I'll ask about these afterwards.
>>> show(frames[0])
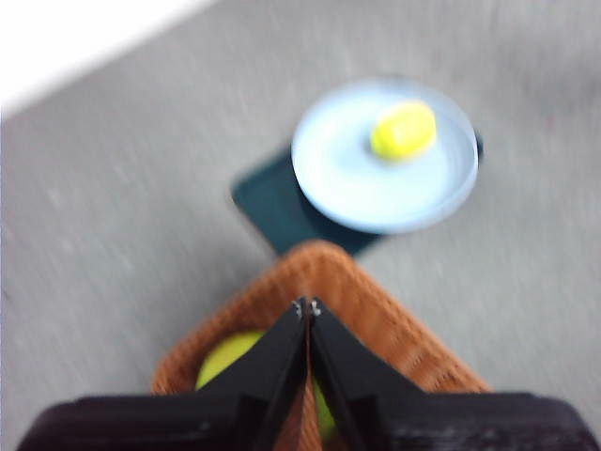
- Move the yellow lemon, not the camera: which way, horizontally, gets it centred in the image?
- left
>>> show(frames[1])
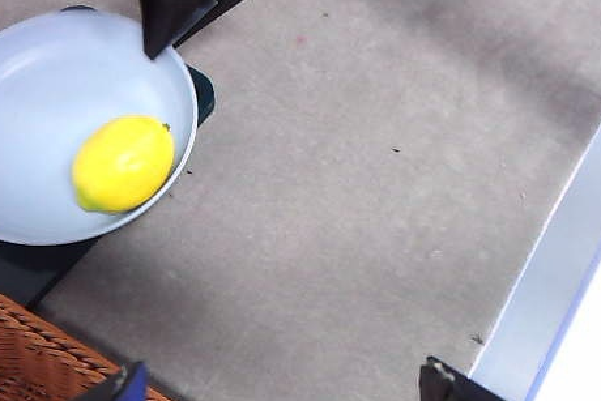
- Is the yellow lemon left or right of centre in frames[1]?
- left
